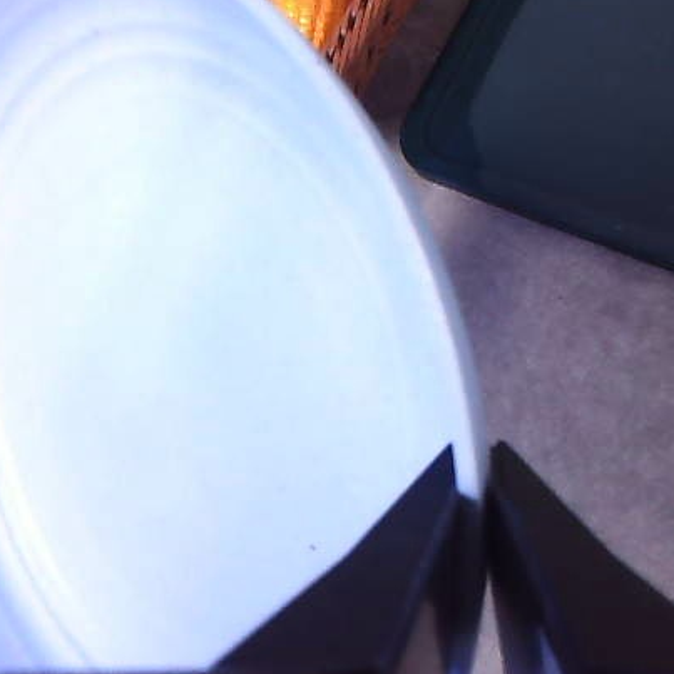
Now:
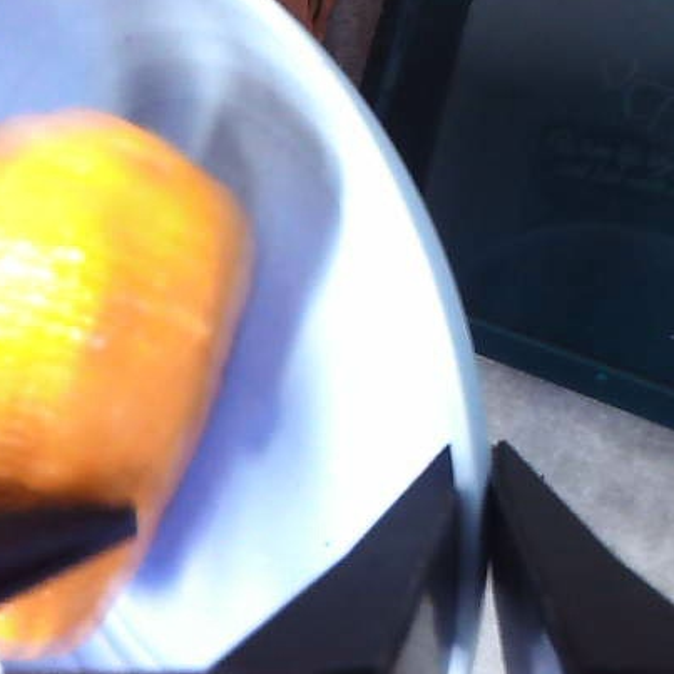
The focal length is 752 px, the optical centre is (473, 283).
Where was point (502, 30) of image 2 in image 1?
[573, 7]
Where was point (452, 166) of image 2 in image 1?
[520, 88]
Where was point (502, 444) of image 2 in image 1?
on the gripper
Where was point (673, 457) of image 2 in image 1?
[658, 284]
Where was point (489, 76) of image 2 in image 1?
[558, 33]
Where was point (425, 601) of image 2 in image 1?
on the gripper
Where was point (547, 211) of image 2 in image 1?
[590, 124]
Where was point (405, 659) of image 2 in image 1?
on the gripper
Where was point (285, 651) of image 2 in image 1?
on the gripper
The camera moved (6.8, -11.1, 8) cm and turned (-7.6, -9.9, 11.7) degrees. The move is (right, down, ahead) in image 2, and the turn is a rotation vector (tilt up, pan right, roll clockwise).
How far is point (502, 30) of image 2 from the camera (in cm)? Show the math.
Match in image 1: (573, 7)
Lens distortion: small
Corrected for the turn = (573, 7) rotated by (7.6, 9.9, -11.7) degrees = (644, -154)
Shift in y = -154 - 30 = -184 px
Pixels from centre = -154 - 283 = -437 px
Depth = (focal length × move down - pixels from centre × move ahead) / shift = (752 × (-11.1) - (-437) × 8) / (-184) = (-8347.2 - (-3496)) / (-184) = -4851.2 / (-184) = 26.4 cm
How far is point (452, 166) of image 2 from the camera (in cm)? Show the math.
Match in image 1: (520, 88)
Lens distortion: small
Corrected for the turn = (520, 88) rotated by (7.6, 9.9, -11.7) degrees = (603, -48)
Shift in y = -48 - 166 = -214 px
Pixels from centre = -48 - 283 = -331 px
Depth = (focal length × move down - pixels from centre × move ahead) / shift = (752 × (-11.1) - (-331) × 8) / (-214) = (-8347.2 - (-2648)) / (-214) = -5699.2 / (-214) = 26.6 cm
